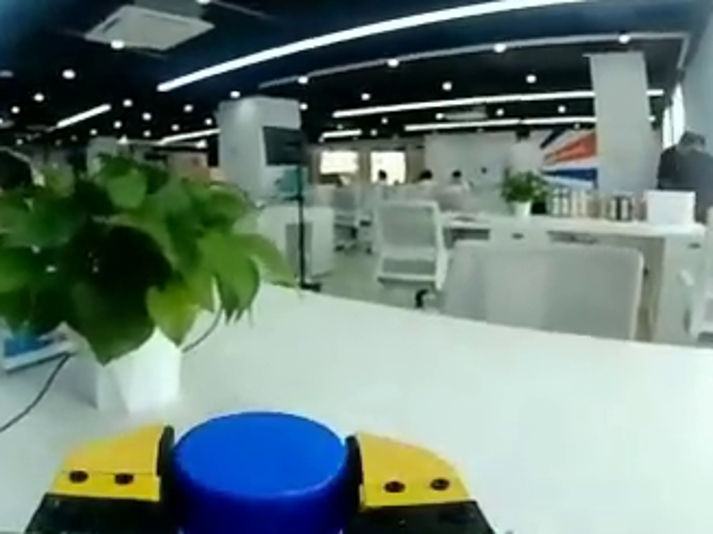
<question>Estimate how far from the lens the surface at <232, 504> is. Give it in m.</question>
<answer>0.080 metres</answer>
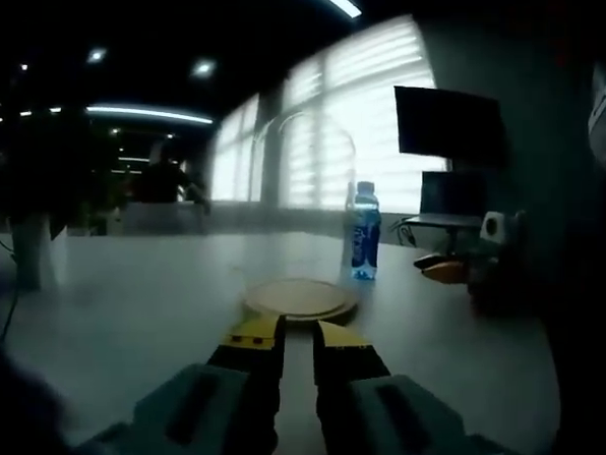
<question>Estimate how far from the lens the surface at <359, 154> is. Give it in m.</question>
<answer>1.624 metres</answer>
